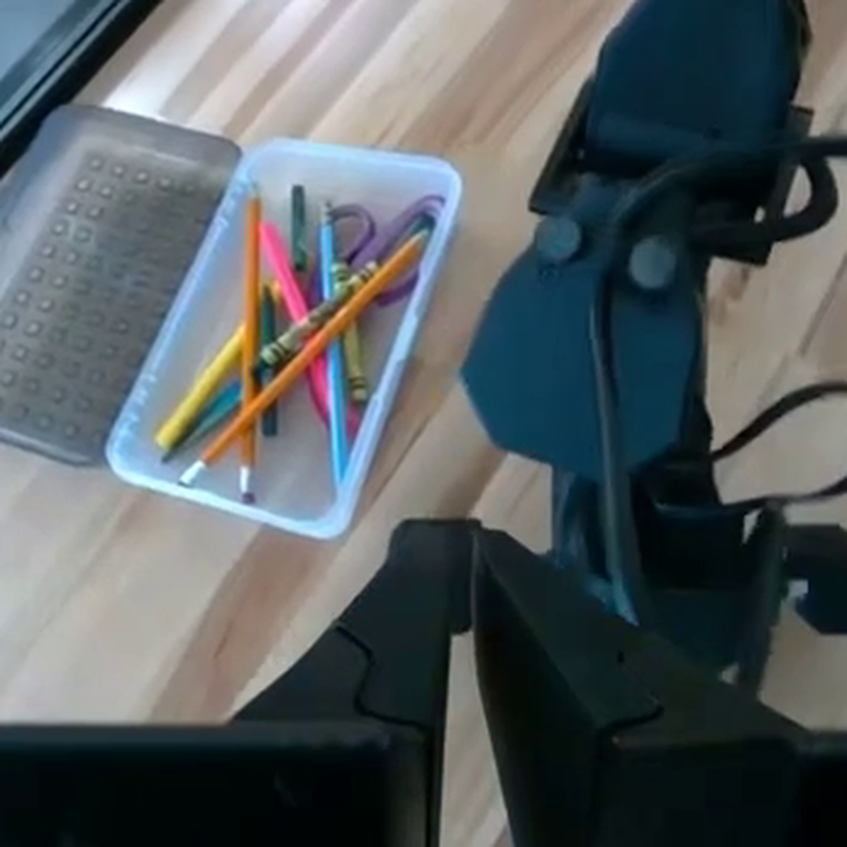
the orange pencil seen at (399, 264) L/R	left
